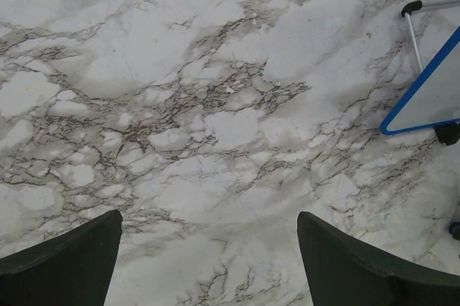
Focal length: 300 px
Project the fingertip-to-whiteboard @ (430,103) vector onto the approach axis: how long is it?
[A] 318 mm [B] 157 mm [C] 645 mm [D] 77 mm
B
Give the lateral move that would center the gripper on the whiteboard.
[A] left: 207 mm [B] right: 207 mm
B
